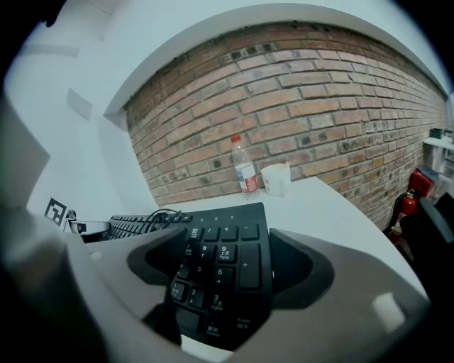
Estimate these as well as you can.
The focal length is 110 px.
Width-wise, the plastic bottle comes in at 59 mm.
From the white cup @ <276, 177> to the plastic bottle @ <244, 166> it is 104 mm.
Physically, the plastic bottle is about 204 mm in length.
